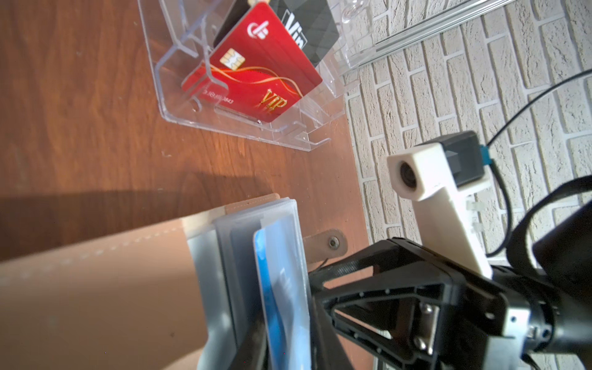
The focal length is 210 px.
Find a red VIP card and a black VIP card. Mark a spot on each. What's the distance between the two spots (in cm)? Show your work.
Red VIP card: at (257, 60), depth ≈ 10.7 cm
Black VIP card: at (305, 16), depth ≈ 11.0 cm
Gap across the image ≈ 3.5 cm
Depth gap = 11.0 - 10.7 = 0.3 cm
Distance = √(gap across the image² + depth gap²) = √(3.5² + 0.3²) = 3.5 cm
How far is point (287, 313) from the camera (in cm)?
9.0
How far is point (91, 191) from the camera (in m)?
0.067
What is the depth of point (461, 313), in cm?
12.1
